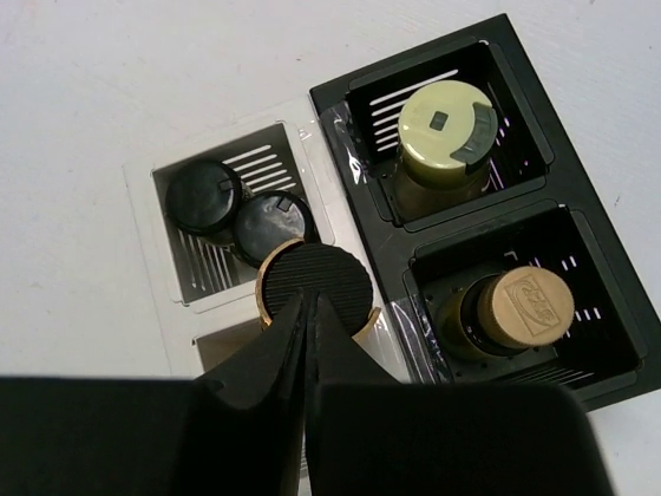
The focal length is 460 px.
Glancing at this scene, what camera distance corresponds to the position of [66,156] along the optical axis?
0.407 m

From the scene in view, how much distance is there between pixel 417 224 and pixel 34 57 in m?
0.424

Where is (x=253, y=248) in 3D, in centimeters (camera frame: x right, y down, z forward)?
(-3.7, 0.0, 22.5)

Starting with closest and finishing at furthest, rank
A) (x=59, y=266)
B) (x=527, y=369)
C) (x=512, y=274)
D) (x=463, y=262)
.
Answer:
(x=512, y=274)
(x=463, y=262)
(x=527, y=369)
(x=59, y=266)

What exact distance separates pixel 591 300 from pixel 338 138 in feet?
0.472

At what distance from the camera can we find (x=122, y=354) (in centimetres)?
36.2

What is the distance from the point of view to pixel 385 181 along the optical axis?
10.47 inches

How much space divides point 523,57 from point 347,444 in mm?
241

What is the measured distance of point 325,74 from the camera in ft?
1.261

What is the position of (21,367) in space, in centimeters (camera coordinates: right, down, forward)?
(-25.2, 9.8, 37.3)

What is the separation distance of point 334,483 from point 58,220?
437 millimetres

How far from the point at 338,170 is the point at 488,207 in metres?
0.074

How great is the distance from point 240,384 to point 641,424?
0.328 metres

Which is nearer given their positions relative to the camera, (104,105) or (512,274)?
(512,274)

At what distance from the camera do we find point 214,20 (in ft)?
1.353

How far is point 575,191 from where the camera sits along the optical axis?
0.209 metres

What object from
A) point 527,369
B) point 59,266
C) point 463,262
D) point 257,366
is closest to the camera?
point 257,366

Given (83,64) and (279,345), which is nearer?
(279,345)

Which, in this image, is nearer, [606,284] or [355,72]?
[606,284]

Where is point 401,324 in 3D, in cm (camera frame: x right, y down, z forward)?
(3.2, 3.4, 20.9)

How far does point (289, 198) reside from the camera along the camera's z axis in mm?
228

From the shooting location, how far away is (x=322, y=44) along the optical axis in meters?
0.391

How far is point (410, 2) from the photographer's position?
1.269ft
